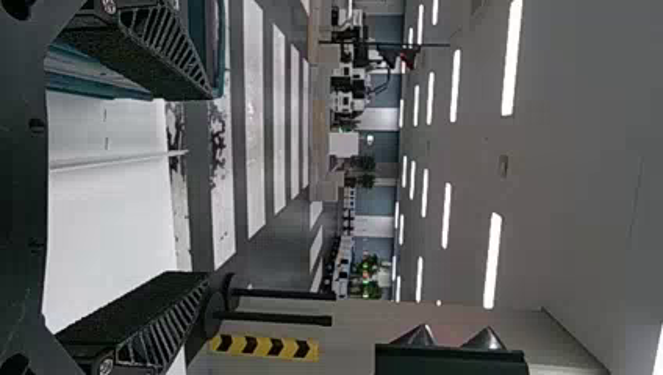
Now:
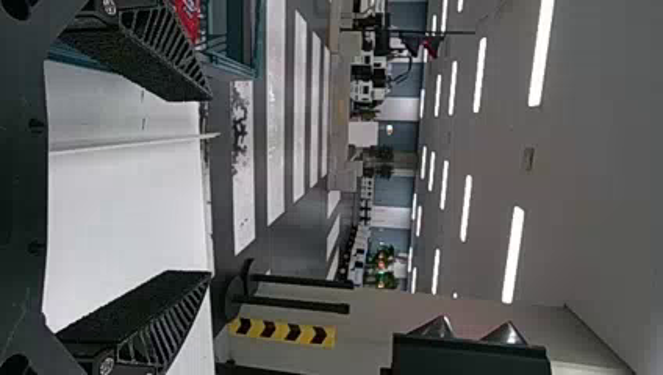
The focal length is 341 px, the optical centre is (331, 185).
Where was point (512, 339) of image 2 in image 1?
[491, 345]
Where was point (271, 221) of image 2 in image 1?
[251, 234]
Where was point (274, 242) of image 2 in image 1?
[255, 256]
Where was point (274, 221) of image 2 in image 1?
[255, 234]
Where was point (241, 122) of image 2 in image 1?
[219, 135]
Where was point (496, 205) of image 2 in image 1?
[475, 212]
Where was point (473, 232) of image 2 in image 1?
[453, 238]
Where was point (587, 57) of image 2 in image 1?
[553, 68]
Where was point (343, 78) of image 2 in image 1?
[322, 90]
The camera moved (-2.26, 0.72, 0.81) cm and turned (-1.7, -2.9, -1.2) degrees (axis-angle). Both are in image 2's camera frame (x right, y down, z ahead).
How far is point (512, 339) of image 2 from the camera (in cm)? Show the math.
Same point in image 1: (491, 345)
Lens distortion: small
With the camera's turn undone = (491, 345) rotated by (1.7, 2.9, 1.2) degrees = (507, 340)
Shift in x = 507 - 512 = -5 px, too small to triangulate
Depth ~ 171.0 cm
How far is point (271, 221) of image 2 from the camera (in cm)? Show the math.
Same point in image 1: (251, 234)
Lens distortion: small
With the camera's turn undone = (251, 234) rotated by (1.7, 2.9, 1.2) degrees = (268, 222)
Shift in x = 268 - 271 = -3 px, too small to triangulate
Depth ~ 335.4 cm
